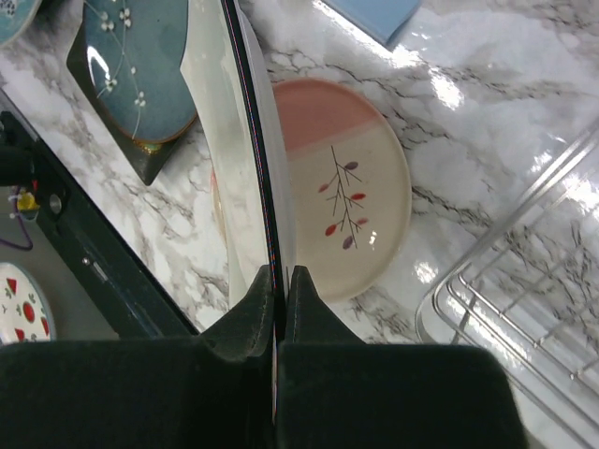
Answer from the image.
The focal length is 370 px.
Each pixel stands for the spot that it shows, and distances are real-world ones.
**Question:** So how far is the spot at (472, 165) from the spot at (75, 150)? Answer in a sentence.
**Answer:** A straight line from the spot at (472, 165) to the spot at (75, 150) would be 0.519 meters long.

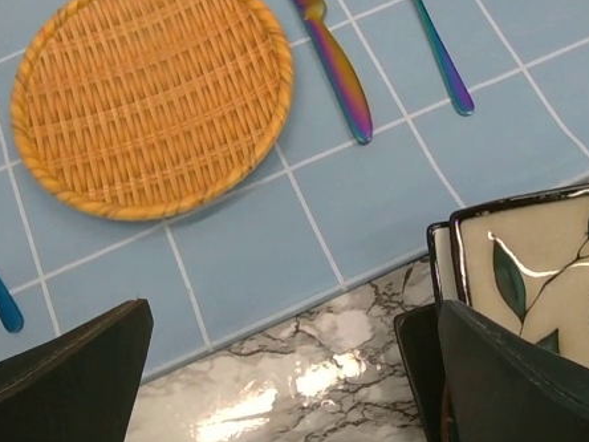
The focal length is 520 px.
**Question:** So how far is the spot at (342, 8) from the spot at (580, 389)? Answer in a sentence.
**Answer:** A straight line from the spot at (342, 8) to the spot at (580, 389) would be 0.328 meters long.

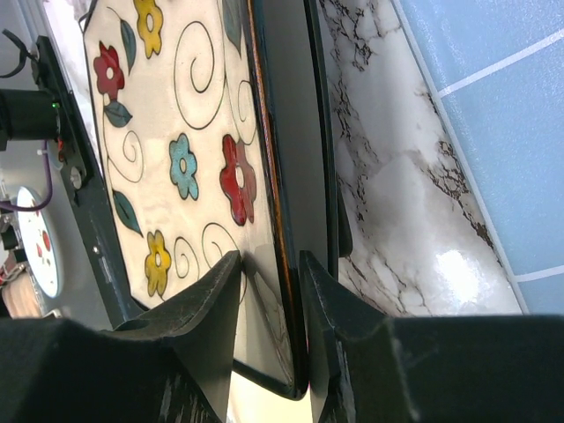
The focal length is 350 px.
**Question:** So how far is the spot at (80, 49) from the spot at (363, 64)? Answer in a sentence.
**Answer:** A straight line from the spot at (80, 49) to the spot at (363, 64) would be 0.365 meters long.

